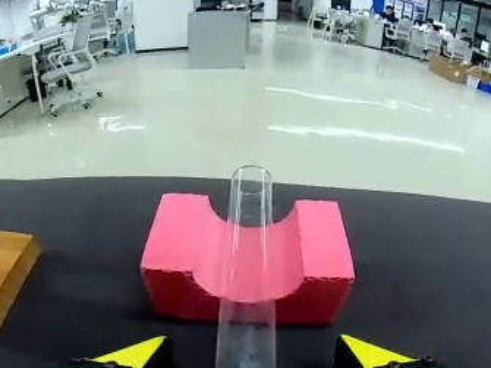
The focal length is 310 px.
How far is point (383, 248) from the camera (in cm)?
17.5
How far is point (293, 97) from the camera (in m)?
2.668
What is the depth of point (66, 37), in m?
2.291
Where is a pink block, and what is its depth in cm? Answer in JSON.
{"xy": [308, 280], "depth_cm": 11.1}
